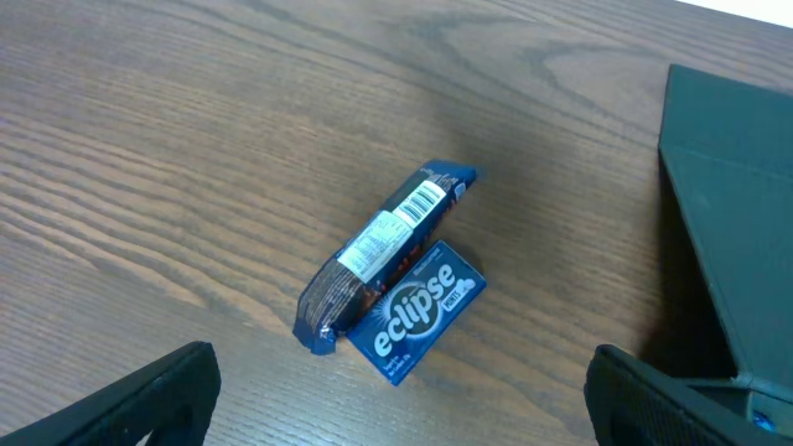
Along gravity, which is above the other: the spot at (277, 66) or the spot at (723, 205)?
spot at (723, 205)
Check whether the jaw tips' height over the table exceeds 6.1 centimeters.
yes
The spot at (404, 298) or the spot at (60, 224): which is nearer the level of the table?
spot at (60, 224)
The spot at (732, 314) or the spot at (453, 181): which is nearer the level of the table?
spot at (453, 181)
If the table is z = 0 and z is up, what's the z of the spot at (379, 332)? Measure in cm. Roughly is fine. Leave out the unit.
2
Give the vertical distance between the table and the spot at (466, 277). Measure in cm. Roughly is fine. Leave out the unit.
2
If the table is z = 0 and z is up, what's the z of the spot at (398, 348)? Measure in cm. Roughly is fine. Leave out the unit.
2
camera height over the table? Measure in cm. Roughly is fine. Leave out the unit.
25
